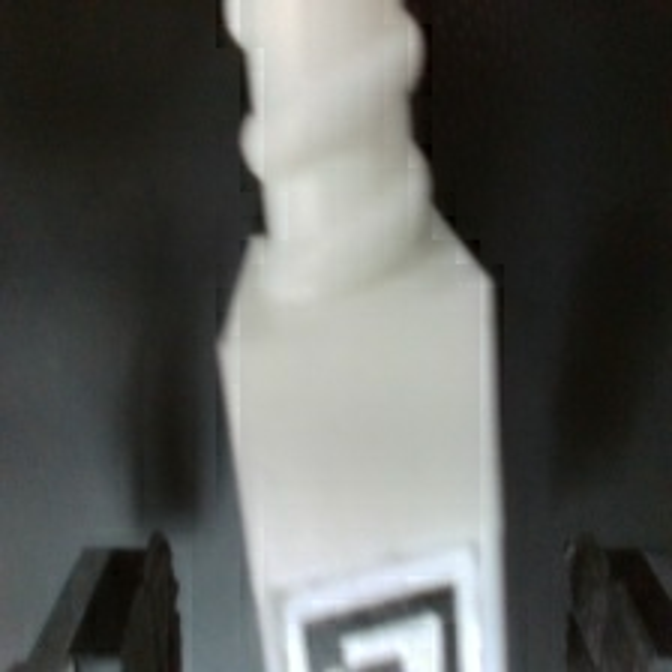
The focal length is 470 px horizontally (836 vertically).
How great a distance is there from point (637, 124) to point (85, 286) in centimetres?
9.5

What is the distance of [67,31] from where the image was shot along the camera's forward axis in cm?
7.3

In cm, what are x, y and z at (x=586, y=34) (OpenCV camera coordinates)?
(4.0, -2.7, 7.8)

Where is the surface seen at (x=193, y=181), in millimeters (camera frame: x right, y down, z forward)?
(-24, -14, 78)

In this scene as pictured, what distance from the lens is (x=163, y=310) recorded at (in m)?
0.08

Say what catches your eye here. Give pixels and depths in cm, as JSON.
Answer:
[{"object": "white leg", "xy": [361, 361], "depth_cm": 5.5}]

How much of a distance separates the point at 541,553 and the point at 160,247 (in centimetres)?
7.9

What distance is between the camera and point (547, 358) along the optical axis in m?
0.09

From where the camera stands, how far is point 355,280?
0.192ft

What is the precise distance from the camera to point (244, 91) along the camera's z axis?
0.08m

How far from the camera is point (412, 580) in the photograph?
0.198 ft

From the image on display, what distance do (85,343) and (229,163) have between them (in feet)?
0.10

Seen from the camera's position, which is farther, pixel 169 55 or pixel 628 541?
pixel 628 541

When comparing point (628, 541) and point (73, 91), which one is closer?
point (73, 91)

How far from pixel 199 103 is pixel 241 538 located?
4.5cm

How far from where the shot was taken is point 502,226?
0.272 feet

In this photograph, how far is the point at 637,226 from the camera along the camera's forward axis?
84 mm
